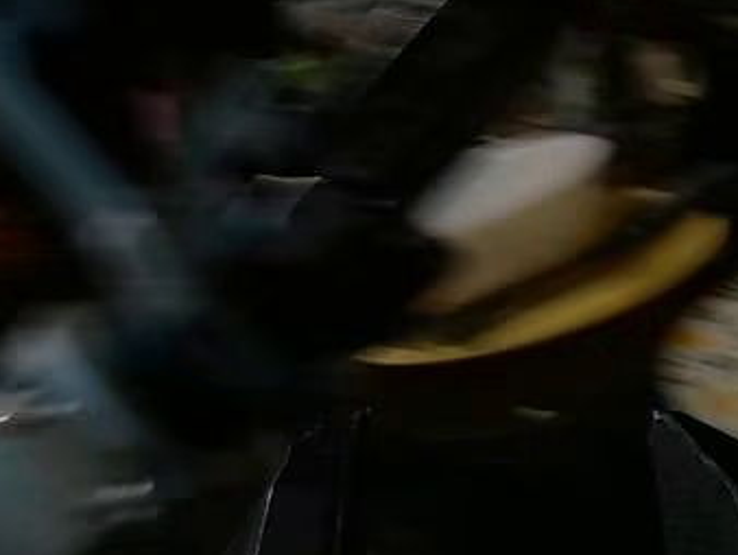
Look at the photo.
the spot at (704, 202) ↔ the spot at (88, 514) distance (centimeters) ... 34
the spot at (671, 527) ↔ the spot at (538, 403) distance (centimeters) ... 27
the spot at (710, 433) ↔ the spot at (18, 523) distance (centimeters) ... 17
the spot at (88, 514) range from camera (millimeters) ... 213
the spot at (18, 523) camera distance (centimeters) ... 21
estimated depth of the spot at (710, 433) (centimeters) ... 10
